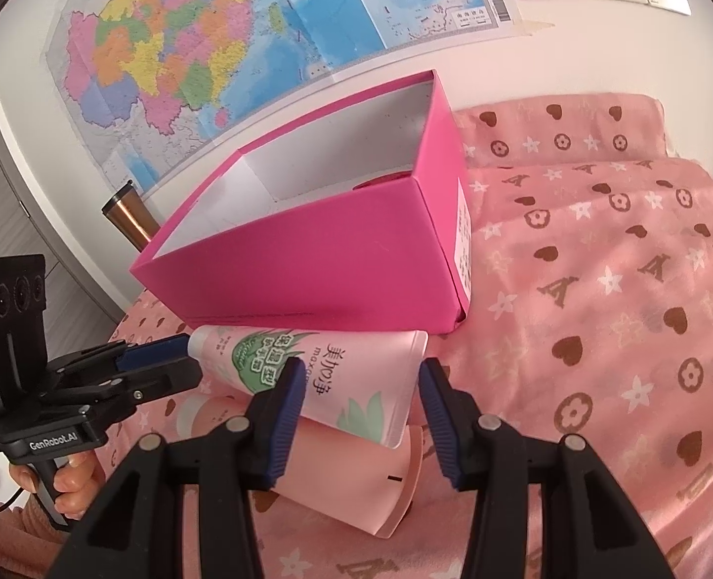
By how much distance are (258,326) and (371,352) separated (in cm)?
14.5

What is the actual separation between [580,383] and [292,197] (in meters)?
0.418

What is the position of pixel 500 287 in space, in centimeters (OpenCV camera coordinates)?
(9.1, -0.1, 17.7)

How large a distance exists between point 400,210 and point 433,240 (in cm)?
2.0

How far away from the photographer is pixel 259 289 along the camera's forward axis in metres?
0.194

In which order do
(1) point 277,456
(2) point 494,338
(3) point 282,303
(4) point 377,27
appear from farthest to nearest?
1. (4) point 377,27
2. (3) point 282,303
3. (2) point 494,338
4. (1) point 277,456

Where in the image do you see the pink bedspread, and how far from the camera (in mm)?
[619, 326], 121 mm

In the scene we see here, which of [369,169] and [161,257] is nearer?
[161,257]

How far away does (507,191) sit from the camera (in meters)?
0.247

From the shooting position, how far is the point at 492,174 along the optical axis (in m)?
0.274

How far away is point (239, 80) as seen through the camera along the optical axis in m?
0.336

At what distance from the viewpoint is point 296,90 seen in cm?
33.5

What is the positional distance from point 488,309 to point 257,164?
1.211 ft

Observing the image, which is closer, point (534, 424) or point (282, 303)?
point (534, 424)

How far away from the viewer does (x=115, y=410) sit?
10.3 centimetres

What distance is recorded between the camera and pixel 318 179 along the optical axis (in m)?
0.395

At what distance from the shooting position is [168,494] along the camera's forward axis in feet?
0.172

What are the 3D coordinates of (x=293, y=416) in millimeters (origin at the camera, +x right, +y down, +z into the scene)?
(-21, 42, 93)
